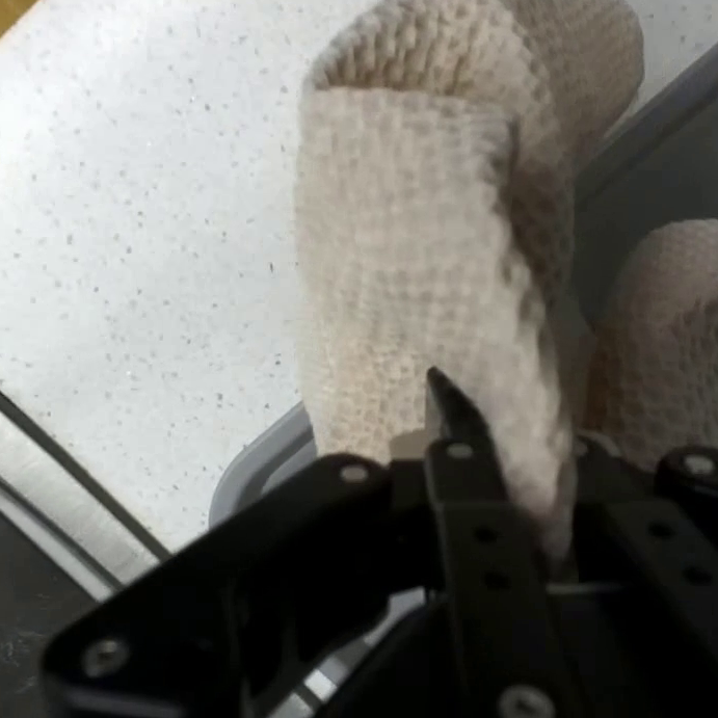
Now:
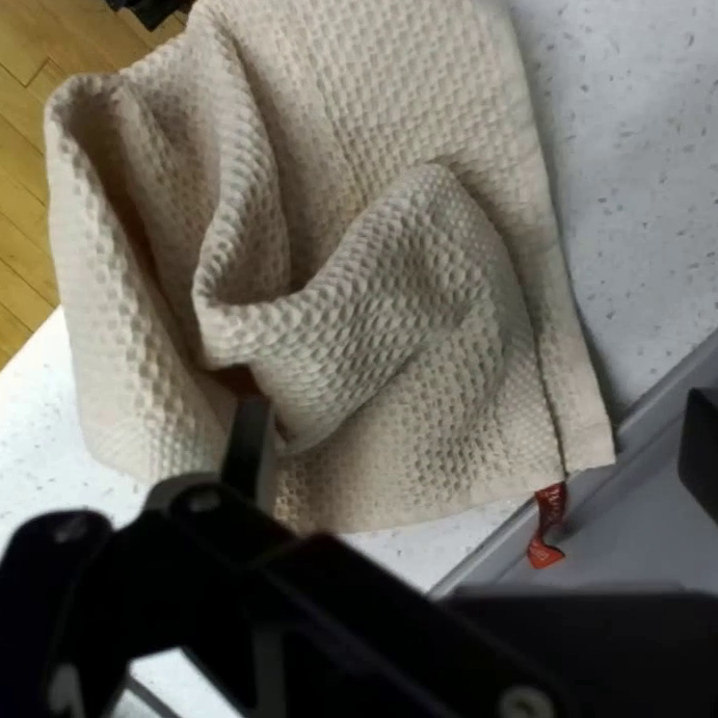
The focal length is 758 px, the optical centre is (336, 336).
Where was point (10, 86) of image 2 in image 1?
out of view
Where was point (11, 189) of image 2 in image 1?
out of view
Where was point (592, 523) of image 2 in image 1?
hidden
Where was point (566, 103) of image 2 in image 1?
out of view
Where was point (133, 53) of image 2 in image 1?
out of view
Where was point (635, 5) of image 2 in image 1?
out of view
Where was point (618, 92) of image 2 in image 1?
out of view
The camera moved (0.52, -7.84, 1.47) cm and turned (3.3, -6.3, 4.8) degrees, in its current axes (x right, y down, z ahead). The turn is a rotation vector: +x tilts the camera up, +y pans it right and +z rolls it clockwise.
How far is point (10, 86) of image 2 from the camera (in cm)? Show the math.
Match in image 1: out of view, so can't triangulate
Estimated depth ~ 113.5 cm
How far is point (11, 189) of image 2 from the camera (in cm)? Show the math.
Match in image 1: out of view, so can't triangulate
Estimated depth ~ 117.6 cm
